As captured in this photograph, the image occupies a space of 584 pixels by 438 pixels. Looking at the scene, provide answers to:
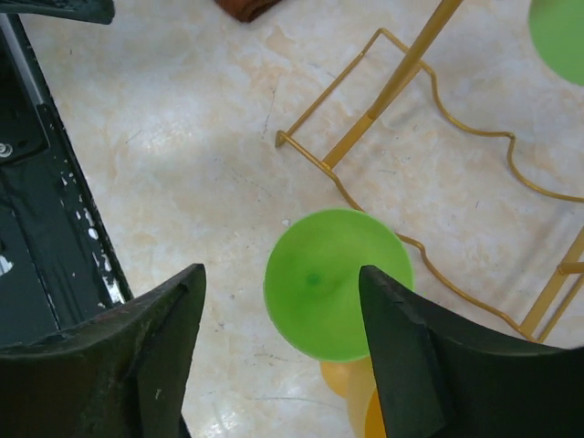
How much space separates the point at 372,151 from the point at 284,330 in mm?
249

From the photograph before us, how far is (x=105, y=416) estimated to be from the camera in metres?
0.066

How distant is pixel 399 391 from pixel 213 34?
0.400 meters

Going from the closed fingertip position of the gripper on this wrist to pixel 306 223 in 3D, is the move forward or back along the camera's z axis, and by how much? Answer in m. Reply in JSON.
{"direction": "forward", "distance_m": 0.053}

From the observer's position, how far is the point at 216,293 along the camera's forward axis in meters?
0.347

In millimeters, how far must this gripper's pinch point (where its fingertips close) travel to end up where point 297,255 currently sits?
72

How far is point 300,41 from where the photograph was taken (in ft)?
1.290

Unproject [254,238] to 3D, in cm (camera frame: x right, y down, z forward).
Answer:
(-3.8, 1.7, 35.7)

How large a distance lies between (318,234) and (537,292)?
0.295 meters

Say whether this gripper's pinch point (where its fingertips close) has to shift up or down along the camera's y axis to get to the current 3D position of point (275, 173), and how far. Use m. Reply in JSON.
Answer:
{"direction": "up", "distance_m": 0.070}

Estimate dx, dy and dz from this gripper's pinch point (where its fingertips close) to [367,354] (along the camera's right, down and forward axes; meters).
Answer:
(0.043, 0.049, 0.037)

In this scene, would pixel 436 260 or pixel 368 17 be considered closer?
pixel 436 260

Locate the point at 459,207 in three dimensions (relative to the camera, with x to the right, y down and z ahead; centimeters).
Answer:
(17.9, -1.5, 37.9)

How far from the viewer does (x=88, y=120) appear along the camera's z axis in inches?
14.25

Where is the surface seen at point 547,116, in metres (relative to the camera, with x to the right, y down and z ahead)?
(0.293, -0.121, 0.404)

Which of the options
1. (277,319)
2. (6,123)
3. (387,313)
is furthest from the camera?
(6,123)

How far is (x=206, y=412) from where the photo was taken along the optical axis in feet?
1.083

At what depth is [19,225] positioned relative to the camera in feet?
1.105

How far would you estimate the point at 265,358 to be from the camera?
13.44 inches

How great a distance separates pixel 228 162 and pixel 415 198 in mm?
199

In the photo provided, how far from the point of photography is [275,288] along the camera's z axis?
0.205 meters

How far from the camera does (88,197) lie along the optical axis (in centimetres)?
35.1

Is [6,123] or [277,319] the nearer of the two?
[277,319]

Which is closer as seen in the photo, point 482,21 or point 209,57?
point 209,57

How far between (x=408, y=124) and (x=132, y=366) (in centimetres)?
37.7

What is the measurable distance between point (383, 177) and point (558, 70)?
18.0 cm

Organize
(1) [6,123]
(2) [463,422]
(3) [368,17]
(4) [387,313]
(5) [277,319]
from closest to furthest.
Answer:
(2) [463,422]
(4) [387,313]
(5) [277,319]
(1) [6,123]
(3) [368,17]
